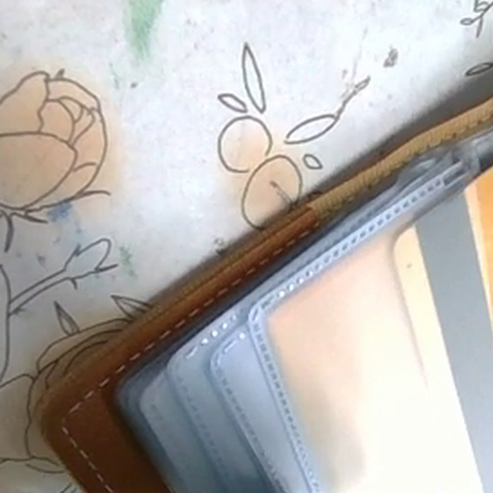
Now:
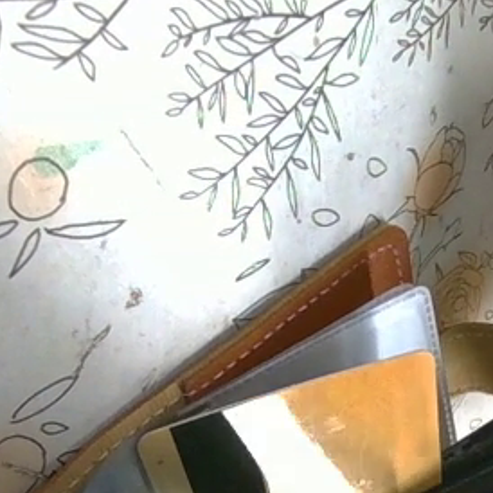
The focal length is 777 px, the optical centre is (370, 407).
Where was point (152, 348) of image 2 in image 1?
[395, 113]
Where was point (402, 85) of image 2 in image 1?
out of view
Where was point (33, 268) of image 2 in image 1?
out of view
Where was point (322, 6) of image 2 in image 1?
out of view
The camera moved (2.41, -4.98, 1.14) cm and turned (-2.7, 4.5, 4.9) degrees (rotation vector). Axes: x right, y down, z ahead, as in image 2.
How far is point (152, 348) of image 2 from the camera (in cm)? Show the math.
Same point in image 1: (395, 113)
Lens distortion: small
With the camera's turn undone = (395, 113) rotated by (2.7, -4.5, -4.9) degrees = (307, 71)
Shift in y = 71 − 348 = -277 px
Pixels from centre = 71 − 407 = -336 px
Depth = (focal length × move down − pixels from centre × move ahead) ÷ shift = (777 × (-4.98) − (-336) × 1.14) ÷ (-277) = (-3869.46 − (-383.04)) ÷ (-277) = -3486.42 ÷ (-277) = 12.6 cm
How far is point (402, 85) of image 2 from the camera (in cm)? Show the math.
Same point in image 1: out of view, so can't triangulate
Estimated depth ≈ 14.6 cm
